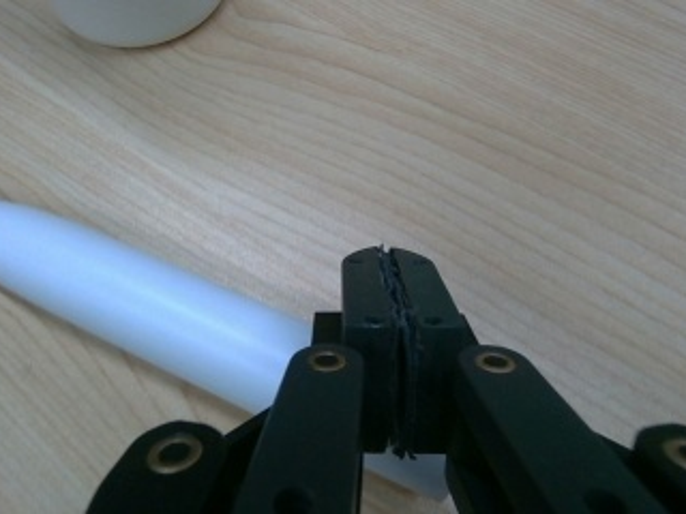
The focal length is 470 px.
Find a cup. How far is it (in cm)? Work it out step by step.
Pixel: (125, 24)
Endpoints: (63, 23), (200, 23)
Apparent size = 200 - 63 = 137 px
True size ≈ 5.0 cm
Distance = focal length × true size / apparent size = 470 × 5.0 / 137 = 17.2 cm
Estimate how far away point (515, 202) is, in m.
0.15
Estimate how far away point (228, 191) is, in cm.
15.0
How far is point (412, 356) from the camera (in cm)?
7.8
